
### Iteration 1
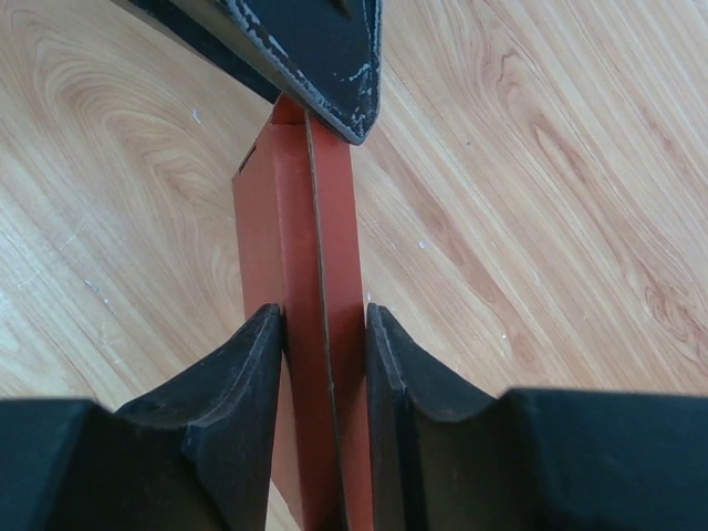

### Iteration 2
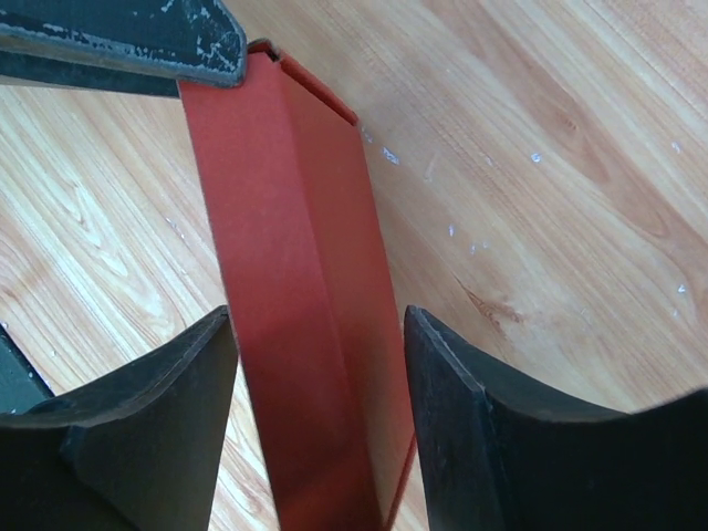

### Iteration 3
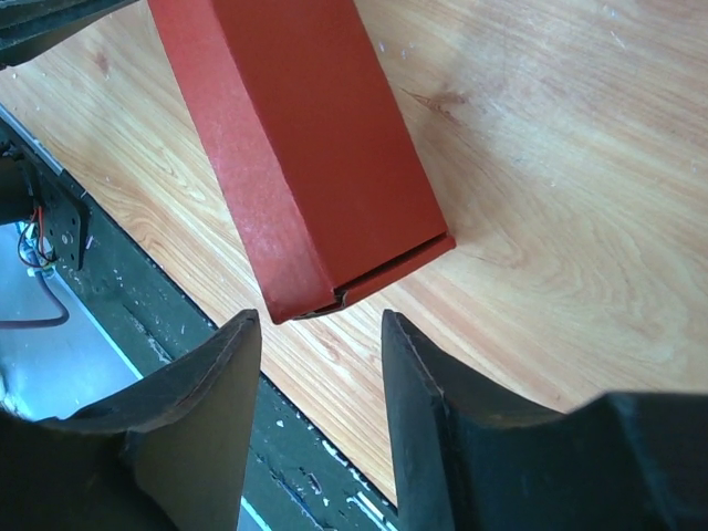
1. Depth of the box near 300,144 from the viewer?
Close to 15.7 centimeters.
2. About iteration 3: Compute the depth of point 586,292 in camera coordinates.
17.9 centimeters, roughly.
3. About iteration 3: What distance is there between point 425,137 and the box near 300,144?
Roughly 6.4 centimeters.
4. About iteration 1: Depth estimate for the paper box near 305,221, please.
Roughly 13.8 centimeters.
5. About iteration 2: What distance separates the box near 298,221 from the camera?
Looks like 11.0 centimeters.
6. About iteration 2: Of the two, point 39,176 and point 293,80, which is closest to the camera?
Pretty sure it's point 293,80.
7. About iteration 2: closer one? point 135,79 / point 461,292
Should be point 135,79.
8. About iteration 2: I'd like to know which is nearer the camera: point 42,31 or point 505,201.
I'd say point 42,31.
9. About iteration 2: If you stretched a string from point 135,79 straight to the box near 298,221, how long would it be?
Roughly 6.0 centimeters.
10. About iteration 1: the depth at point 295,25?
Roughly 10.1 centimeters from the viewpoint.
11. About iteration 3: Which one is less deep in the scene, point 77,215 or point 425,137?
Point 425,137, it seems.
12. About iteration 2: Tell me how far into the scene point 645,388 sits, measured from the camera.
It's roughly 18.3 centimeters from the lens.
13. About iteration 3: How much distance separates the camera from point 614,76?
Roughly 15.5 centimeters.
